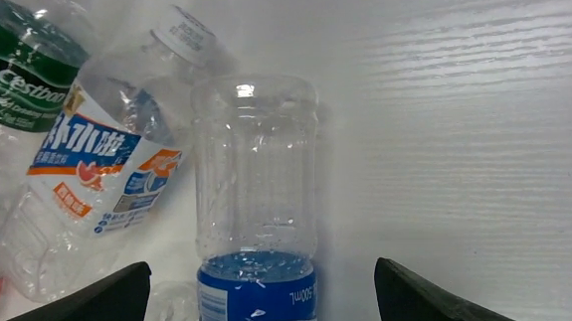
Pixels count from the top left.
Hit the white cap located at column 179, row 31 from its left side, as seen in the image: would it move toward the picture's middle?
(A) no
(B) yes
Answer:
B
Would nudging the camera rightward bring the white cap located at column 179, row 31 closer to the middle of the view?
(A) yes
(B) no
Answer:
B
